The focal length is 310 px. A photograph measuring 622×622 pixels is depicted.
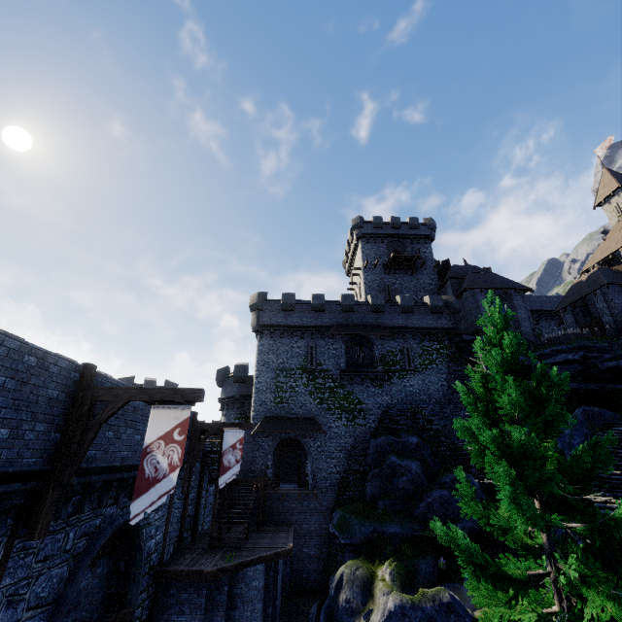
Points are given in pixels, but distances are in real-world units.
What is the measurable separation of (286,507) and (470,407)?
2340 centimetres

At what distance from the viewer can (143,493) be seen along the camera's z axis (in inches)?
306

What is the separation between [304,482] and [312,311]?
15.2 m

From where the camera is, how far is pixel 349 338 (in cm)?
3102

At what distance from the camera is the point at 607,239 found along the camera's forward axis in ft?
125

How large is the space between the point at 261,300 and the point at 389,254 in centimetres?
1995

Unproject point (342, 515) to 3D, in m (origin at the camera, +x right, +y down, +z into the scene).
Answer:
(2.14, 13.87, 21.08)

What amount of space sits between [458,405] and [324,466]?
42.8 feet

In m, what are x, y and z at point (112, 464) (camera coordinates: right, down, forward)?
(-6.35, 4.89, 9.93)

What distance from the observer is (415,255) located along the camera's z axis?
4188 centimetres

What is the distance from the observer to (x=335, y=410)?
27.7 metres

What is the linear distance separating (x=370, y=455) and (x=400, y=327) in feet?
40.8

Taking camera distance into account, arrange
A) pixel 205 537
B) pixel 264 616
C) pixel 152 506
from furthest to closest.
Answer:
1. pixel 205 537
2. pixel 264 616
3. pixel 152 506

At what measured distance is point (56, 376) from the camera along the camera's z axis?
25.0ft

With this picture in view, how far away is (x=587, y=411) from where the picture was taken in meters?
21.2

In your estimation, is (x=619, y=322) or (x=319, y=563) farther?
(x=619, y=322)

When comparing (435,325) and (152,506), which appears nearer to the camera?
(152,506)

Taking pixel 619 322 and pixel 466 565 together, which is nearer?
pixel 466 565

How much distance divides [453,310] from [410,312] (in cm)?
436

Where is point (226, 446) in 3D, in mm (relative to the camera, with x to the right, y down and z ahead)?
(-4502, 7261, 16656)

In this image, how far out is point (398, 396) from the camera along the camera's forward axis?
2842cm

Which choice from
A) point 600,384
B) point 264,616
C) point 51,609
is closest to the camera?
point 51,609

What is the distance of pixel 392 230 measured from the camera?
1688 inches
